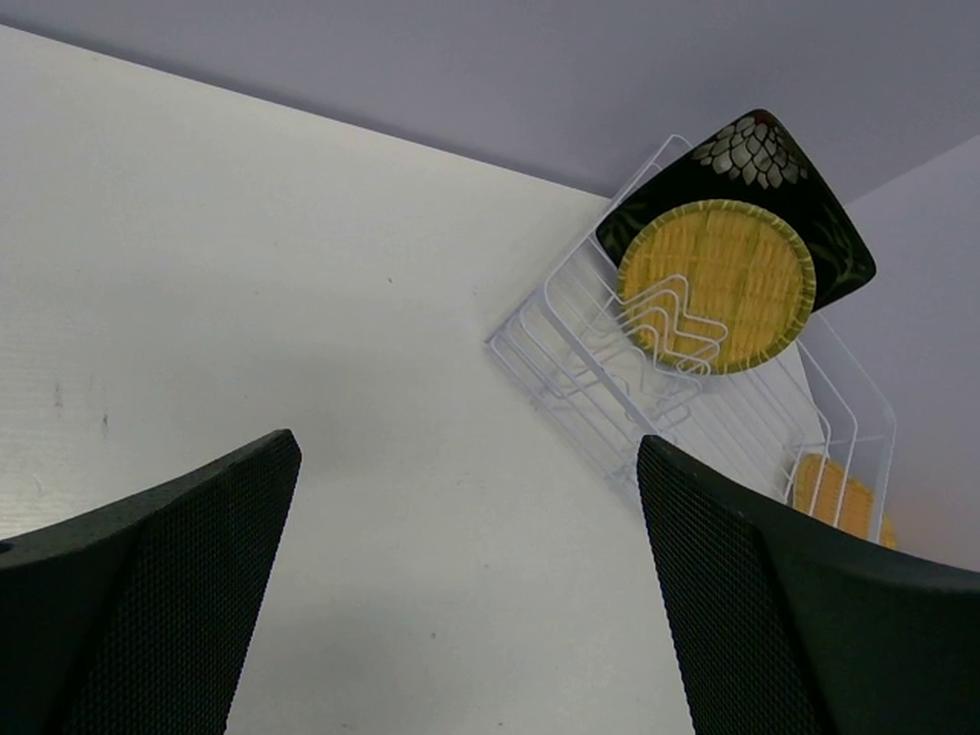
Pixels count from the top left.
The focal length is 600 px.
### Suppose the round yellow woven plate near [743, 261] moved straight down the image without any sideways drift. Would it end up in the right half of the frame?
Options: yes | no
yes

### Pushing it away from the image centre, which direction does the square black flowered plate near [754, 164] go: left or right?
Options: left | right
right

